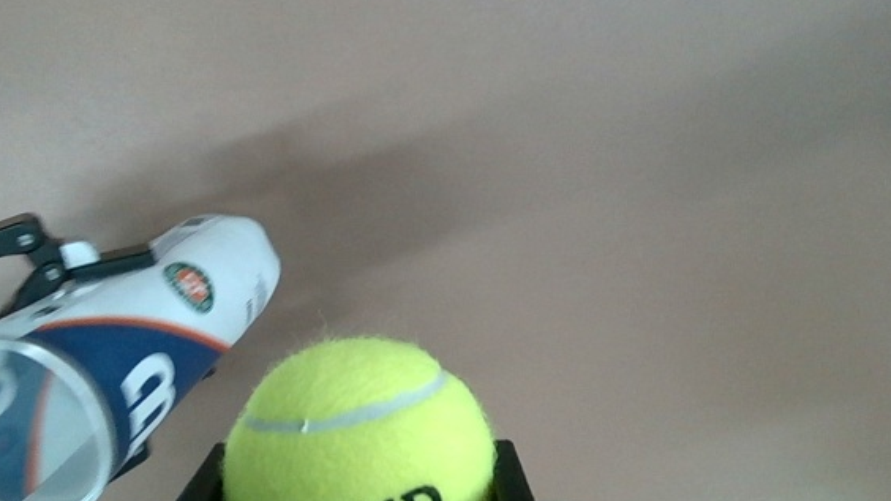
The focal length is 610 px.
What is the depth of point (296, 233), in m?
0.440
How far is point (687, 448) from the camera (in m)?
0.487
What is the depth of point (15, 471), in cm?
21.5
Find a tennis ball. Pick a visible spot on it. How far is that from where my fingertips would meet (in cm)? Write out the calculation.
Where the fingertips would meet: at (363, 467), depth ≈ 16.4 cm
Tennis ball: at (359, 454), depth ≈ 11.8 cm
Ahead = object depth − fingertip depth = 11.8 − 16.4 = -4.6 cm
Right of the fingertips ≈ 0.2 cm
Down from the fingertips ≈ -1.9 cm
Total distance = √(ahead² + right² + down²) = √((-4.6)² + 0.2² + (-1.9)²) = 5.0 cm
